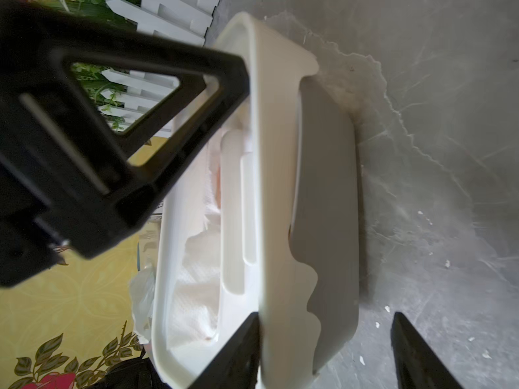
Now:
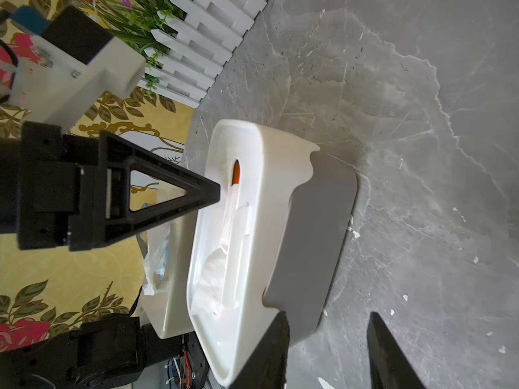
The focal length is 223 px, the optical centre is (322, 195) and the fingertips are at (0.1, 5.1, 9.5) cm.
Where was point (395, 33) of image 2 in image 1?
[335, 31]
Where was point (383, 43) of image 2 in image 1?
[326, 44]
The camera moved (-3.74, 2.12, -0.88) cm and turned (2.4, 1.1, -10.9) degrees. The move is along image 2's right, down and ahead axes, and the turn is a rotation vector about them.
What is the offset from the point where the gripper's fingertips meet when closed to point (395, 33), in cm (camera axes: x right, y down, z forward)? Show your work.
In image 1: (335, 31)
Lens distortion: small
Corrected for the turn = (335, 31) rotated by (-2.4, -1.1, 10.9) degrees = (359, 50)
Disparity in x = 359 − 395 = -36 px
Pixels from centre = 359 − 322 = 37 px
Depth = (focal length × move right − pixels from centre × move ahead) / disparity = (223 × (-3.74) − 37 × (-0.88)) / (-36) = (-834.02 − (-32.56)) / (-36) = -801.46 / (-36) = 22.3 cm
Right of the camera ≈ 7.2 cm
Down from the camera ≈ -15.2 cm
From the fingertips = (right, down, depth) − fingertips = (7.2, -15.2, 22.3) − (0.1, 5.1, 9.5) = (7.1, -20.3, 12.8) cm
Between the fingers? no
